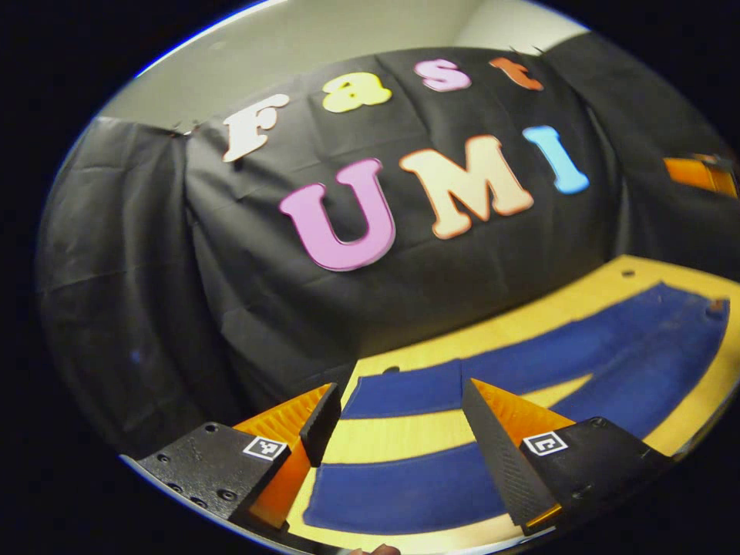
(1) Could you estimate how far the table at [522, 320] is from the camera? I need it in centimeters. Reply in plain English.
Solution: Approximately 61.2 centimetres.
(2) Could you estimate how far the spot at pixel [441, 297] is from the camera? I need it in centimeters. Reply in plain English.
Solution: Approximately 65.5 centimetres.
(3) Could you estimate how far the jeans at [568, 362] is from the camera? I need it in centimeters. Reply in plain English.
Solution: Approximately 34.3 centimetres.
